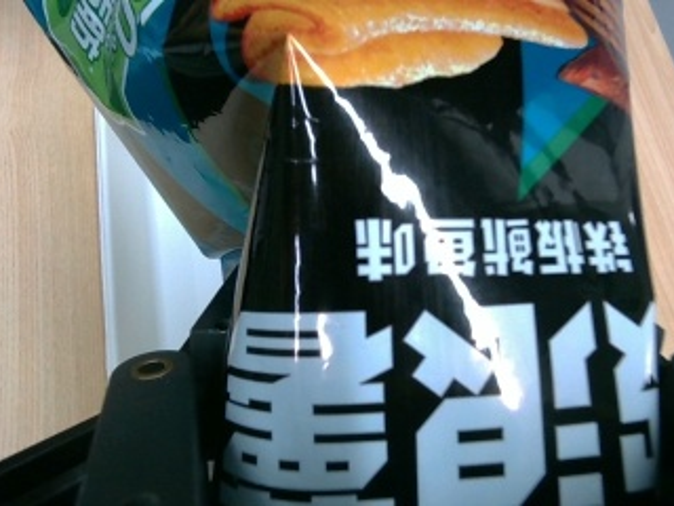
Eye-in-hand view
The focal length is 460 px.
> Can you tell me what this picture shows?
It shows a close-up of a shiny, mostly black snack bag with large white Chinese characters upside down, next to a blue and green bag, with black gripper parts at the bottom left and a light wood-grain surface behind.
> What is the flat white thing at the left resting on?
The flat white thing is on the light wood-grain surface.
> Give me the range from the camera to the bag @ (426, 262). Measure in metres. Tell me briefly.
Roughly 0.063 m.
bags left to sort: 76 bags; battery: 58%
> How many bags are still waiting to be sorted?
There are 76 bags left to sort.
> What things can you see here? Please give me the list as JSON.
["black snack bag with white Chinese characters", "blue and green snack bag", "flat white object", "black gripper parts", "light wood-grain surface"]
